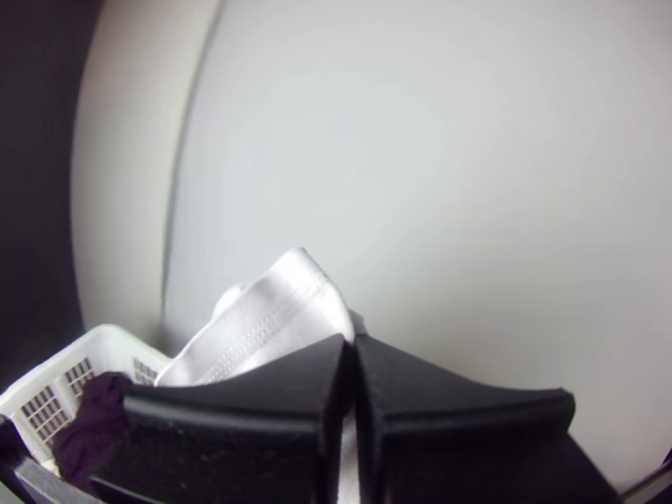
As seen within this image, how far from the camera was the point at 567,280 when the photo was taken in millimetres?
451

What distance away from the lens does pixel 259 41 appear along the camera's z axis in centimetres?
52.6

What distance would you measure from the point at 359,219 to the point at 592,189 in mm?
409

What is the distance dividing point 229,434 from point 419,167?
0.51 metres

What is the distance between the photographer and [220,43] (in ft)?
1.81

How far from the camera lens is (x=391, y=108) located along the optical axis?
0.48 meters

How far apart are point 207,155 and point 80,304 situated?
3.163 feet

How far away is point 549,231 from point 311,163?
0.43 meters

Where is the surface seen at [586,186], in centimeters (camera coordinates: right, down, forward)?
(40.2, -10.9, 39.6)

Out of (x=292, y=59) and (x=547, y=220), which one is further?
(x=292, y=59)

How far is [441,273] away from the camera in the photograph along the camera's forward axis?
1.741ft

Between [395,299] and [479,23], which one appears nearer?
[479,23]

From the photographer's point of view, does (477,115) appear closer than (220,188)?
Yes

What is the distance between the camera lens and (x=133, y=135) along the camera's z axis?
0.70m

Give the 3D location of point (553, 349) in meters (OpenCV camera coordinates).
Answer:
(0.415, 0.186, 0.493)

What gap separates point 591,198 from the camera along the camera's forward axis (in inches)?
15.66

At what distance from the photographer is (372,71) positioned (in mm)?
477
